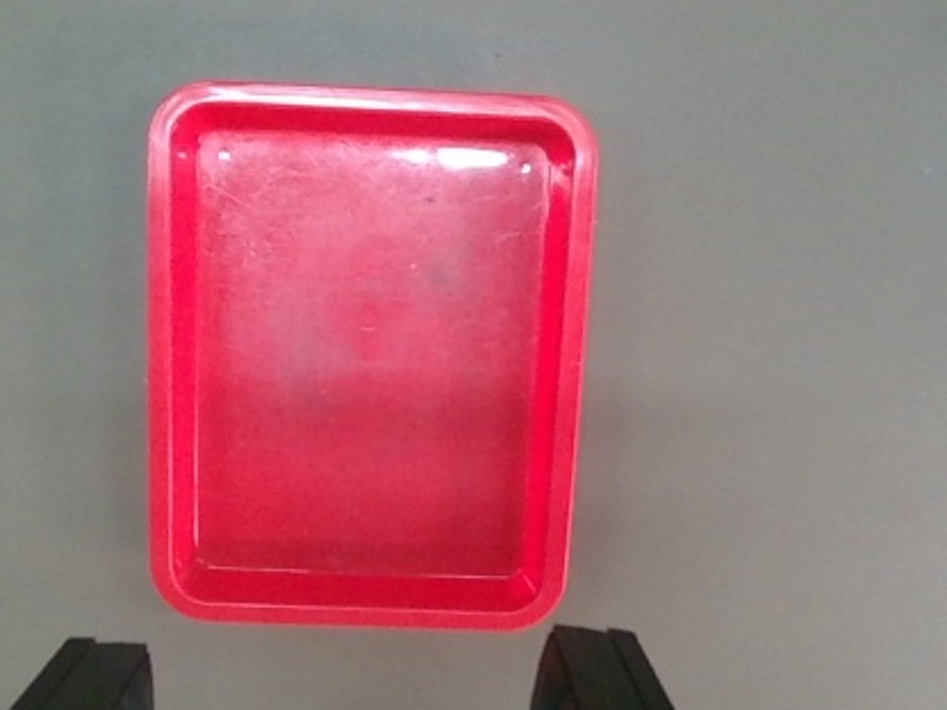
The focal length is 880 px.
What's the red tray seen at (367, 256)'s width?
around 26.2 centimetres
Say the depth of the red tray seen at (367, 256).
around 55.4 centimetres
